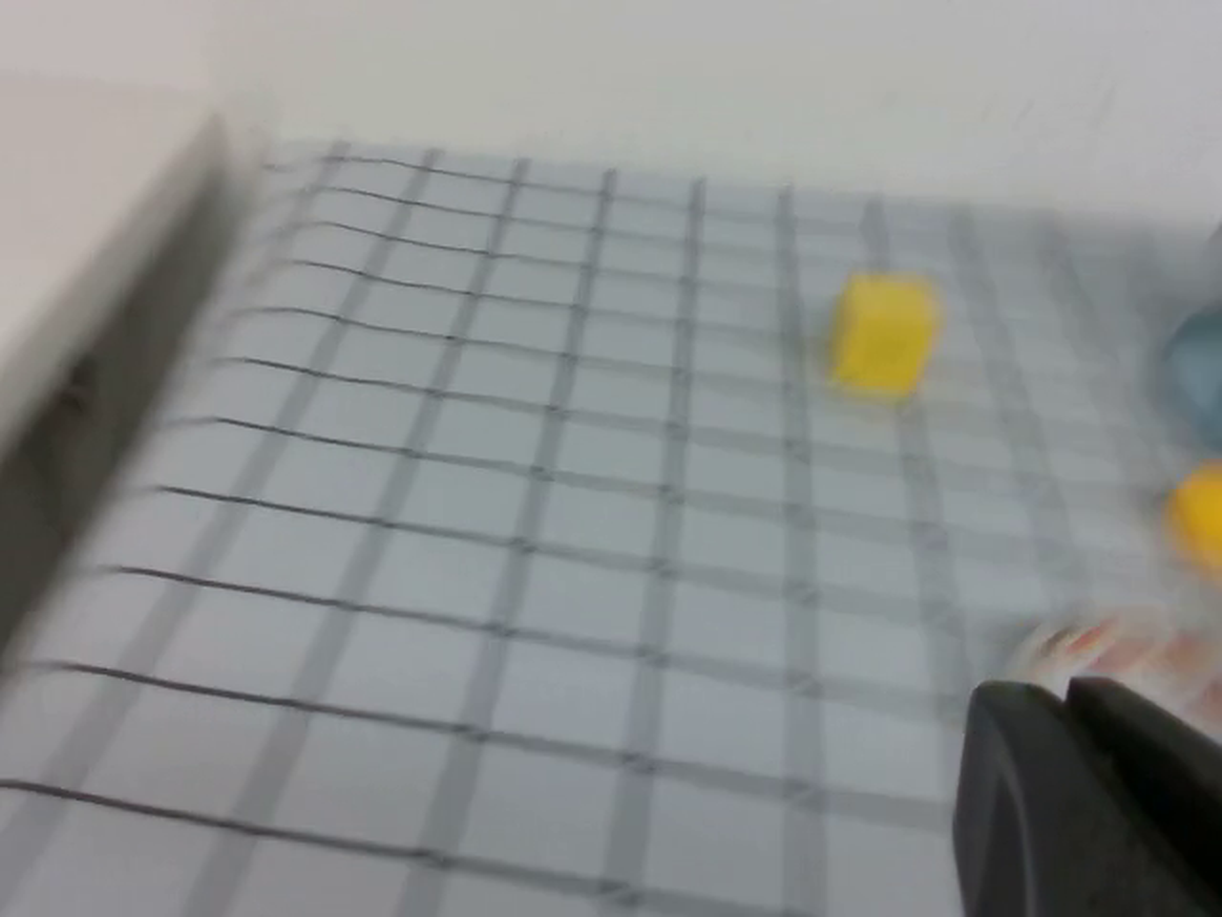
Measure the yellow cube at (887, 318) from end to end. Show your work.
Real size: about 5.3 cm
Endpoints: (875, 394), (894, 276)
Size in the image = sqrt((894 - 875)^2 + (394 - 276)^2) = 120 px
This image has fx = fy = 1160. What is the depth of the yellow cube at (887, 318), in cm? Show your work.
Depth = focal length * real size / size in the image = 1160 * 5.3 / 120 = 51.2 cm
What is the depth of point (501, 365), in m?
0.482
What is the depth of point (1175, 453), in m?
0.500
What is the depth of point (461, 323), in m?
0.505
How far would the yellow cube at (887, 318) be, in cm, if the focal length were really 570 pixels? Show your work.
Depth = focal length * real size / size in the image = 570 * 5.3 / 120 = 25.2 cm
